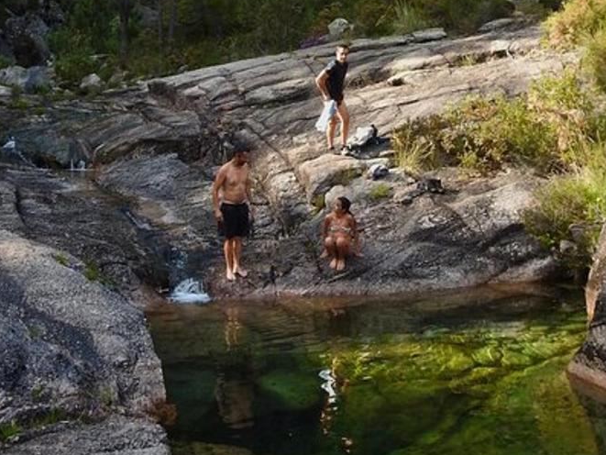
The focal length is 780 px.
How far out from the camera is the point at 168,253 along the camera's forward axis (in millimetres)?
13955

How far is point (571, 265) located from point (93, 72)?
27.5m

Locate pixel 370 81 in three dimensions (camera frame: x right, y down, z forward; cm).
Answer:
(166, -355, 1939)

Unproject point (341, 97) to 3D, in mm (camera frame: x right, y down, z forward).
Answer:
(741, -2469, 15208)

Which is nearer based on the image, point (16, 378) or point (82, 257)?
point (16, 378)

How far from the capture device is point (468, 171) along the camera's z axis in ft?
45.9

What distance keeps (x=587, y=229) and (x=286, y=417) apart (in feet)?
20.7

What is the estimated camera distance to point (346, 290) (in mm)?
12343

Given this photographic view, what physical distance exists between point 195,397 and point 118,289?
4240 millimetres

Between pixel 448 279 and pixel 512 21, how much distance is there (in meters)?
11.5

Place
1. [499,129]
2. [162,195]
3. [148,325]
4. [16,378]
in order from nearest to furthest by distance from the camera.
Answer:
1. [16,378]
2. [148,325]
3. [499,129]
4. [162,195]

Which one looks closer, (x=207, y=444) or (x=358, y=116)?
(x=207, y=444)

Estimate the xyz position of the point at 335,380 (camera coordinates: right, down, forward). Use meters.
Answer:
(0.35, 1.68, 8.53)

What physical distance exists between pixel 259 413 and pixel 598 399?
3.32 m

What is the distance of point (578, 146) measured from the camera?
13.5m

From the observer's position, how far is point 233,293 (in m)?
12.8

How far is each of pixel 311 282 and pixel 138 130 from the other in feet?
31.3

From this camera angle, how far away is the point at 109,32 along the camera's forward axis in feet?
140

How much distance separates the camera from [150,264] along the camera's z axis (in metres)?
13.1

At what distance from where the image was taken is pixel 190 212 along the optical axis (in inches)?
617

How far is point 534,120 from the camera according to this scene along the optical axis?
1409 cm

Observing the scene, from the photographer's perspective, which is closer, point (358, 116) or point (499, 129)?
point (499, 129)

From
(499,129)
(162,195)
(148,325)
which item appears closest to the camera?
(148,325)
